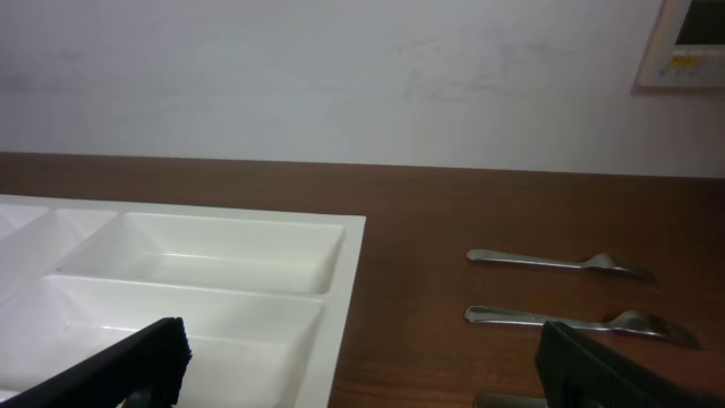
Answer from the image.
In this picture, the handle located at x=477, y=254 is left of the gripper or right? right
does the gripper need to shift left to line up with the metal spoon located at x=603, y=262
(Y/N) N.
Tool tip moves 190 mm along its heading. Still short of the handle located at x=477, y=254 afterwards? (Y/N) Y.
What forward distance along the gripper's pointing direction separates the fingertips from the metal spoon located at x=603, y=262, in mm? 253
